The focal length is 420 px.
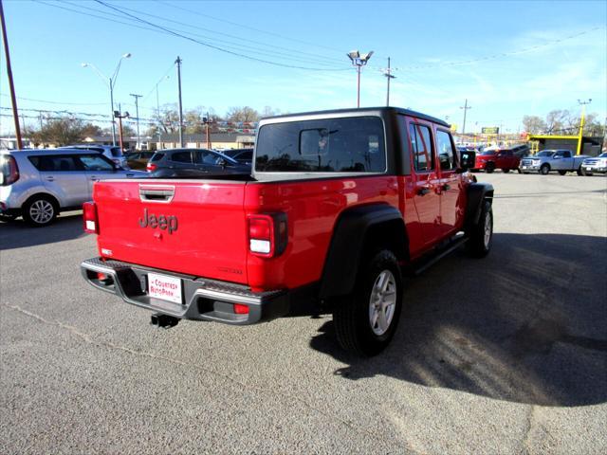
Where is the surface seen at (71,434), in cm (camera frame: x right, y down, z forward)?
(-132, 118, 241)

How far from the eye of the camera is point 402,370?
10.2 ft

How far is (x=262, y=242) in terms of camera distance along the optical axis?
2.42 metres

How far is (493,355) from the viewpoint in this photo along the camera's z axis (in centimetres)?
334

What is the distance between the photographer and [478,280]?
17.4ft

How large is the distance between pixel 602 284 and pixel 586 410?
3.17m

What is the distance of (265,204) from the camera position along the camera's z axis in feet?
7.89

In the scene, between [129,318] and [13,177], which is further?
[13,177]

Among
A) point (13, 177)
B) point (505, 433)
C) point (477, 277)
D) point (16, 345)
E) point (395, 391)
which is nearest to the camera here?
point (505, 433)

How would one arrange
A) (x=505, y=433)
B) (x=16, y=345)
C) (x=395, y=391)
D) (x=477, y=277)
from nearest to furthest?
(x=505, y=433), (x=395, y=391), (x=16, y=345), (x=477, y=277)

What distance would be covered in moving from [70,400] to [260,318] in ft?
4.71

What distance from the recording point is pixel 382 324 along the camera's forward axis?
3389 millimetres

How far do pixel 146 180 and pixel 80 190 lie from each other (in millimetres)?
7821

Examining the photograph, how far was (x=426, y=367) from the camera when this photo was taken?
3.16 meters

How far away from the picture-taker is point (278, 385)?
292 cm

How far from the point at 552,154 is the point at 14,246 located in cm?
3317

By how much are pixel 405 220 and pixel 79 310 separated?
11.0ft

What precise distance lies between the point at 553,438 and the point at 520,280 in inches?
129

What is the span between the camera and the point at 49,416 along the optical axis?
8.43 feet

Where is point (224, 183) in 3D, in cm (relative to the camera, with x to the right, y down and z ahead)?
(-47, -26, 251)

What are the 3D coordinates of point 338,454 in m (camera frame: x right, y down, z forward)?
(0.18, 1.21, 2.25)

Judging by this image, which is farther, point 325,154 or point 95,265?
point 325,154

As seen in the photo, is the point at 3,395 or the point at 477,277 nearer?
the point at 3,395
